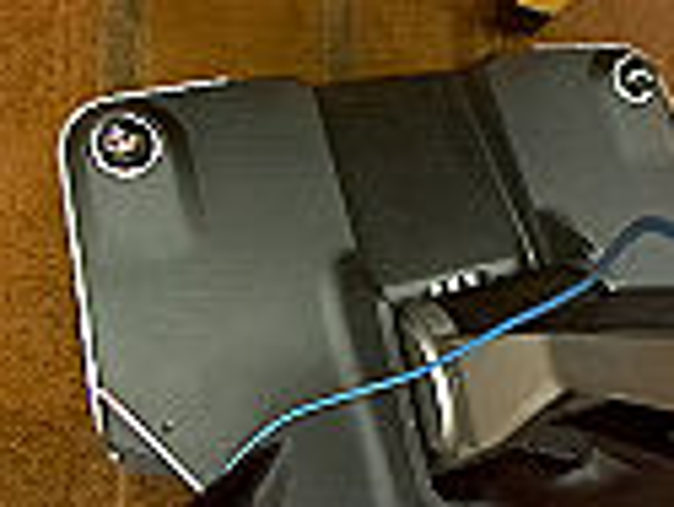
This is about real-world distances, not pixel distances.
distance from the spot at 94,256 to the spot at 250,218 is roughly 0.13 m
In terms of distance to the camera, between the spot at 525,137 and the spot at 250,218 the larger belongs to the spot at 525,137.
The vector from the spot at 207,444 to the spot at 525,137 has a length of 0.42 m.
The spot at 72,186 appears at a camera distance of 0.41 m.
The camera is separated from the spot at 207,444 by 0.38 m.
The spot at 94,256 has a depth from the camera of 0.40 m.
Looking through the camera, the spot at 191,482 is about 0.37 m away.
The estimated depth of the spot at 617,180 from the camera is 0.52 m.
